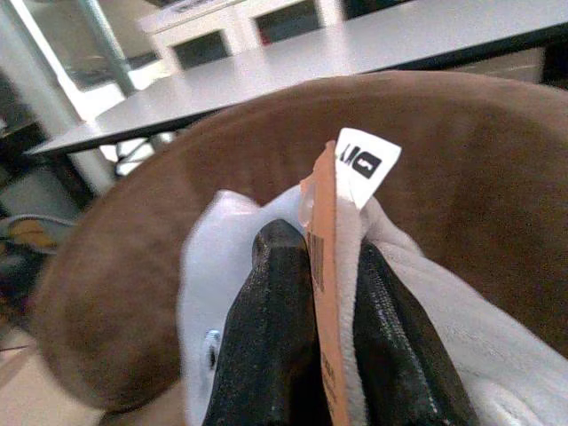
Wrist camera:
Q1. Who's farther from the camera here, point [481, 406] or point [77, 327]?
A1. point [77, 327]

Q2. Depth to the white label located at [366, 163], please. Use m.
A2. 0.093 m, roughly.

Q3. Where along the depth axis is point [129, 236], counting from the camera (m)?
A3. Point [129, 236] sits about 0.553 m away.

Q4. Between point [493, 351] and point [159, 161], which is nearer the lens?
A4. point [493, 351]

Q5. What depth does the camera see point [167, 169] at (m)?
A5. Approximately 0.589 m.

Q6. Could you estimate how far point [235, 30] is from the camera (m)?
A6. Its depth is about 1.207 m.

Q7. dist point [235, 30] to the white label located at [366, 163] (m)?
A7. Straight line: 1.277 m.

